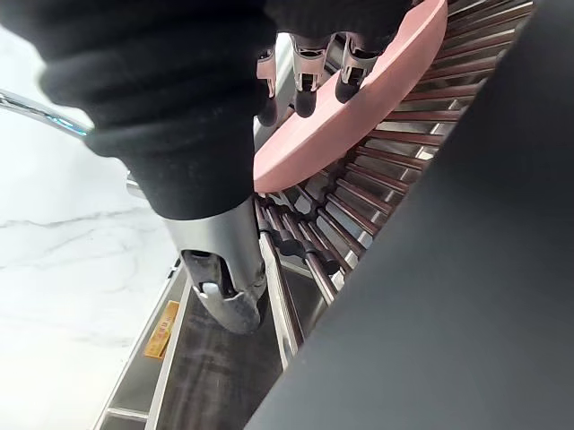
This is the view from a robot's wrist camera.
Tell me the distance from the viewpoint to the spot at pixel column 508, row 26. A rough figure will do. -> ~12 centimeters
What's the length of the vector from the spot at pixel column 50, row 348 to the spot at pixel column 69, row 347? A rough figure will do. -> ~3 centimeters
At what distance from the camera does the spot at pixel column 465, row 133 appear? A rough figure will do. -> ~6 centimeters
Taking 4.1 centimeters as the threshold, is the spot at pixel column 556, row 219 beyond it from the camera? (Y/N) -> Y
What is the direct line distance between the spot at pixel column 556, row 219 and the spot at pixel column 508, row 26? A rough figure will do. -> ~13 centimeters
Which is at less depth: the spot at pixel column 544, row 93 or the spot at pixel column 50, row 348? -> the spot at pixel column 544, row 93
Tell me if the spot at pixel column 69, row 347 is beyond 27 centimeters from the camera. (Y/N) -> Y
